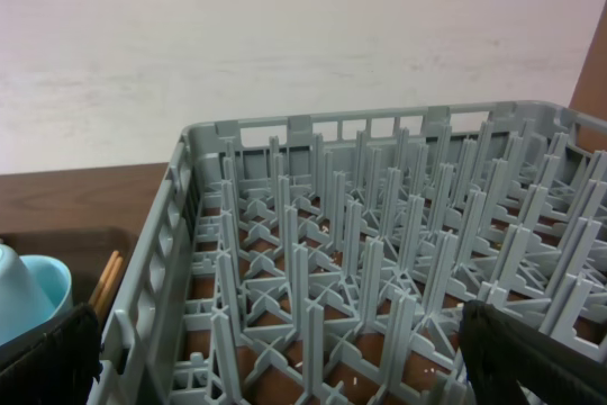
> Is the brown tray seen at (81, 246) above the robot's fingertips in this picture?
Yes
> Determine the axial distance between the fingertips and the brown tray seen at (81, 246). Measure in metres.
Roughly 0.282 m
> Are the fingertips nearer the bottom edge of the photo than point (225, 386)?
No
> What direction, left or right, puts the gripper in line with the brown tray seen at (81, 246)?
Left
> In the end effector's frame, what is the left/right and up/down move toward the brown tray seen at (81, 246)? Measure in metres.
0.219 m left; 0.149 m down
